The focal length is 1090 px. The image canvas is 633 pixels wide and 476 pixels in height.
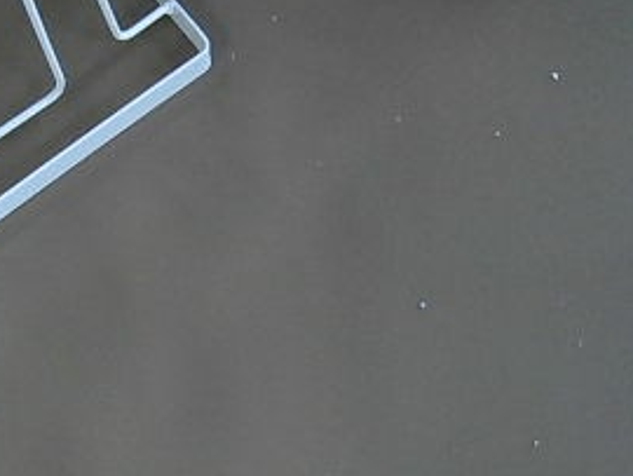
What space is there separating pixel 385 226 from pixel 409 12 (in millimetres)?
93

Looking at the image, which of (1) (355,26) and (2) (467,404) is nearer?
(2) (467,404)

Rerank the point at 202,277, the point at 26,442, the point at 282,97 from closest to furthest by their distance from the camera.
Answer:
1. the point at 26,442
2. the point at 202,277
3. the point at 282,97

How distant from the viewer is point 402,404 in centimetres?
40.7

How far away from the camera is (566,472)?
0.403 m

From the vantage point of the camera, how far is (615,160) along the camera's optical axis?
17.64 inches

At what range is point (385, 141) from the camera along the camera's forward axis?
1.458 ft

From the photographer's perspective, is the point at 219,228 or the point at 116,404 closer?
the point at 116,404

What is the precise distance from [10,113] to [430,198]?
0.170 metres

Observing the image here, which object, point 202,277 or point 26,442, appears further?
point 202,277

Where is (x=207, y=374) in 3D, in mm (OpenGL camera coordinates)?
(-41, -51, -406)

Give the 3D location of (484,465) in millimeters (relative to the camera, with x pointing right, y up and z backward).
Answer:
(61, -83, -401)

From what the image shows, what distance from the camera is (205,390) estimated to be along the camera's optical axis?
0.404 meters

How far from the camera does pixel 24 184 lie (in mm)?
418

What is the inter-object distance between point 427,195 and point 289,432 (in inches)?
4.28

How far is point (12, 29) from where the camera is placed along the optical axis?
45.0 centimetres

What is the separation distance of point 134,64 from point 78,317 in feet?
0.355

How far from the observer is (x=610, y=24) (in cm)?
46.9

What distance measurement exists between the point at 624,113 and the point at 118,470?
0.797 ft

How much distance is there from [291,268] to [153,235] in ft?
0.182

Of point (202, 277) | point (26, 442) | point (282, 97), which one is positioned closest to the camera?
point (26, 442)

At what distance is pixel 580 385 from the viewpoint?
0.415 meters

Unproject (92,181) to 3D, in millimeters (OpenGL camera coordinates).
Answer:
(-88, 23, -430)
